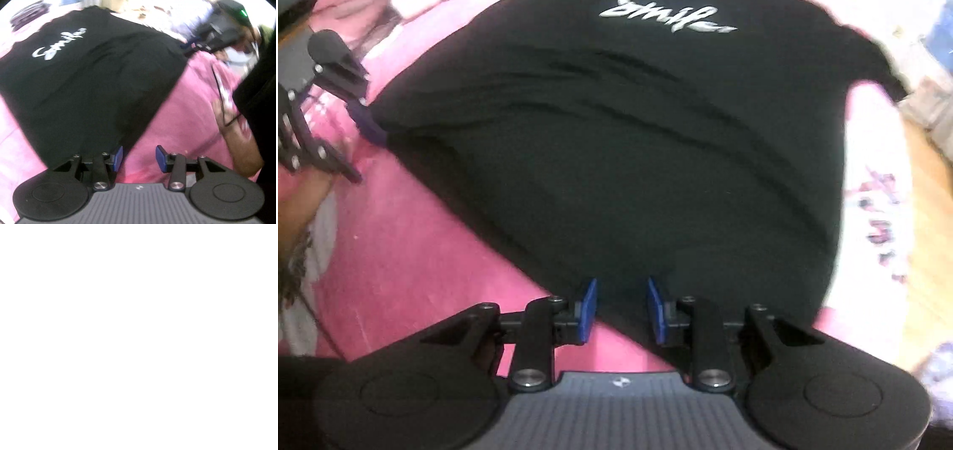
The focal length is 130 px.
**Tell me: the black T-shirt at pixel (86, 85) or the shirt at pixel (123, 54), which is nearer the camera? Use a full sentence.**
The black T-shirt at pixel (86, 85) and the shirt at pixel (123, 54) differ in depth, and the closer of them is the black T-shirt.

**Measure the straight-line distance from the surface at (154, 185) to the surface at (122, 178). Use a full sentence.**
The Euclidean distance from the surface at (154, 185) to the surface at (122, 178) measures 11.7 centimeters.

**At what distance from the camera does the surface at (81, 106) appear? Use a full sentence.**
Along the camera's viewing axis, the surface at (81, 106) is 18.1 centimeters out.

**Please tell me the depth of the surface at (132, 89) as seen from the camera. Use a full sentence.**
The distance between the lens and the surface at (132, 89) is 21.9 centimeters.

**which is deeper the surface at (69, 64) or the surface at (122, 178)
Use a full sentence.**
Between the surface at (69, 64) and the surface at (122, 178), the object deeper in the scene is the surface at (69, 64).

**Looking at this photo, what's the depth of the surface at (154, 185)? Use a full sentence.**
In camera coordinates, the surface at (154, 185) has a depth of 6.2 centimeters.

